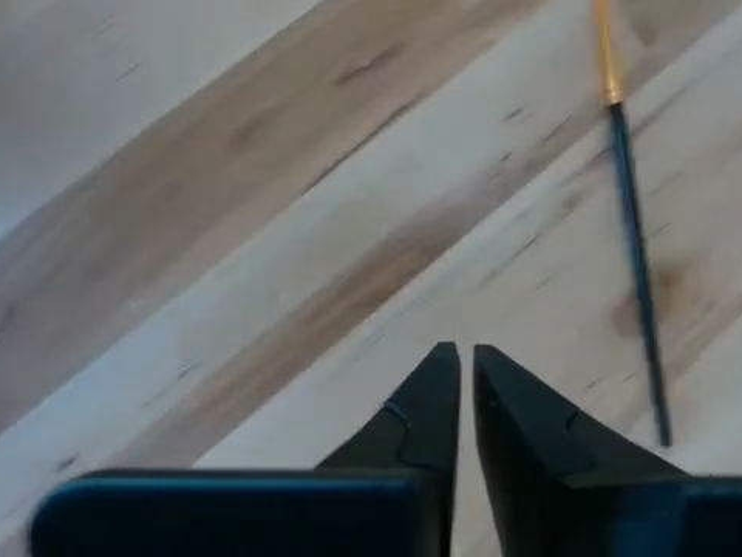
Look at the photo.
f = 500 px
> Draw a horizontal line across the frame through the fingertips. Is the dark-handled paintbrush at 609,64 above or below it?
Above
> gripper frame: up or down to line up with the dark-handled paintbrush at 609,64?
Up
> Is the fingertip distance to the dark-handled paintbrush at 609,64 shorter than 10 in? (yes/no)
Yes
